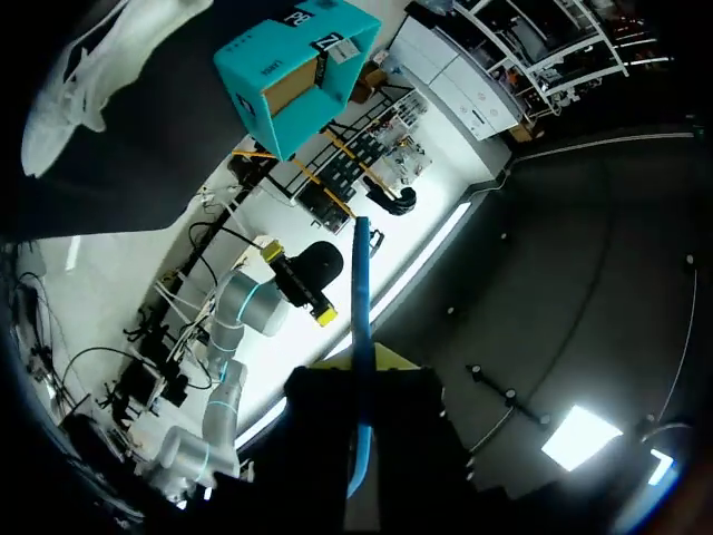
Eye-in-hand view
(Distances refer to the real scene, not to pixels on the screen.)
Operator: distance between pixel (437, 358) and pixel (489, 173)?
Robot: ~2.85 metres.
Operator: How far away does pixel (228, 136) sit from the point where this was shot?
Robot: ~0.51 metres.
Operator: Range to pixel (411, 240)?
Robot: ~3.43 metres.
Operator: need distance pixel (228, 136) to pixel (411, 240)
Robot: ~3.12 metres.
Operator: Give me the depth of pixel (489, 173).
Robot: ~3.05 metres.
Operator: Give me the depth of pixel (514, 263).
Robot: ~2.86 metres.
